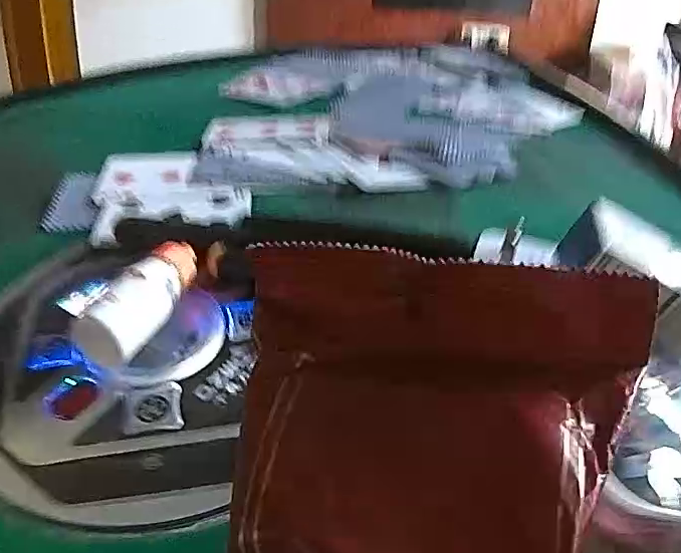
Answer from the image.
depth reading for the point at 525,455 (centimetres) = 8
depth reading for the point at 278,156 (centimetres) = 40
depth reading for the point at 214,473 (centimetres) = 20
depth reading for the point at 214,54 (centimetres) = 61
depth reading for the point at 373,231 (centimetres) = 30
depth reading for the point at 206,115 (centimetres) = 47
